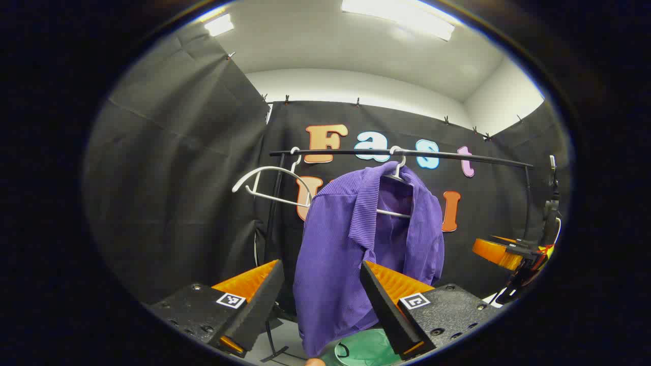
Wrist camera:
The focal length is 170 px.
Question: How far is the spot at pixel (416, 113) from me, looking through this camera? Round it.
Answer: 1.08 meters.

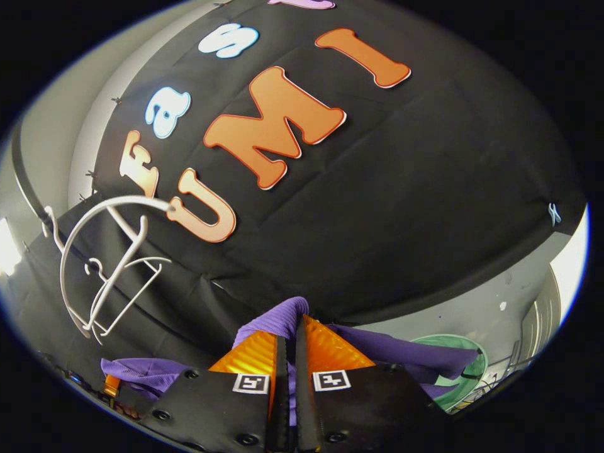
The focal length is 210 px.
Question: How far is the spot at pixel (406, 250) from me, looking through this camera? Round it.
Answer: 0.74 meters.

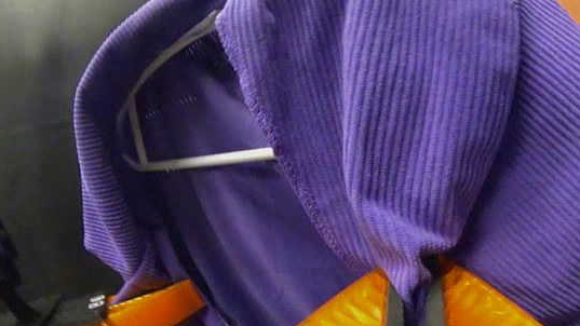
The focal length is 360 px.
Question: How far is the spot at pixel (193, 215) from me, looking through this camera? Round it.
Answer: 0.25 meters.

